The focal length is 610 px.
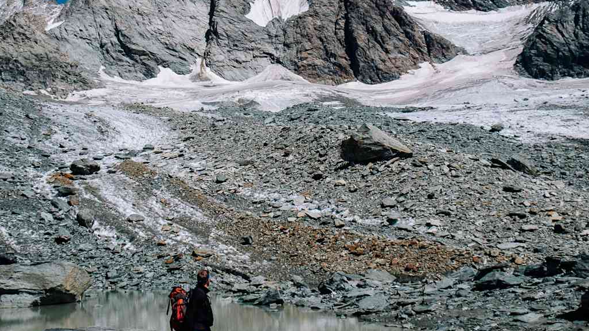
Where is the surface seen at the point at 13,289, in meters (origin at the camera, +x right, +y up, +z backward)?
(-7.78, -3.43, -16.44)

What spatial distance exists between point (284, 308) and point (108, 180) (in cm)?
1497

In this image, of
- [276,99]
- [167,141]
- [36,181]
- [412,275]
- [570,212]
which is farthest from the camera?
[276,99]

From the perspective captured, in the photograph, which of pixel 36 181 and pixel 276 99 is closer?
pixel 36 181

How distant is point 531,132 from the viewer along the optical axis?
1391 inches

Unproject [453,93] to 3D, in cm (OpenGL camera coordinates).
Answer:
(1914, 872, -7384)

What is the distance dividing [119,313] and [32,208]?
10381mm

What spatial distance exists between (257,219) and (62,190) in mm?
8416

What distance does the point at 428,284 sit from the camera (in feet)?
54.1

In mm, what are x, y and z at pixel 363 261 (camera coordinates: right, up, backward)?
(2195, -3071, -19316)

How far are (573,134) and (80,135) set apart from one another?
29071 mm

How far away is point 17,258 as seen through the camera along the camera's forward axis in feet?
64.9

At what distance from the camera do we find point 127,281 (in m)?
18.6

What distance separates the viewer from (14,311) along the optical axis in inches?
612

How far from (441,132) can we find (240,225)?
1477 cm

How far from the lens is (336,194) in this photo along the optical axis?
24917 millimetres

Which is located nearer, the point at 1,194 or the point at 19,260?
the point at 19,260

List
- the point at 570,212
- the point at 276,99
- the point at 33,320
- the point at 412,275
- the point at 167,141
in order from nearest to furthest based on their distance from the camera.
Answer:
the point at 33,320 → the point at 412,275 → the point at 570,212 → the point at 167,141 → the point at 276,99

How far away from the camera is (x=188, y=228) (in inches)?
903

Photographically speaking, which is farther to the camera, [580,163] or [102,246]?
[580,163]

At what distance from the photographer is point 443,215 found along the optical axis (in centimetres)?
2203

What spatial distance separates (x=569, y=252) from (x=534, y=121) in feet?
71.2

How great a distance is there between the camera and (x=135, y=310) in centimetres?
1504
